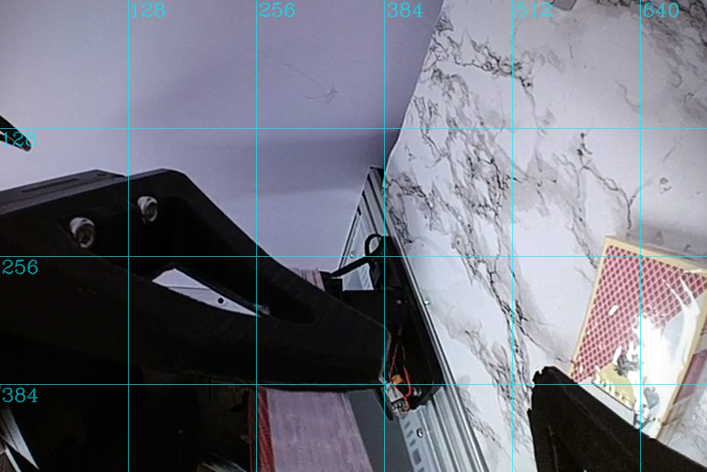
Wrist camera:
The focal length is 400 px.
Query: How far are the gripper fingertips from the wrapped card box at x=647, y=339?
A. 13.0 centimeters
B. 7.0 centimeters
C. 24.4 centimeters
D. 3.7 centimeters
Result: A.
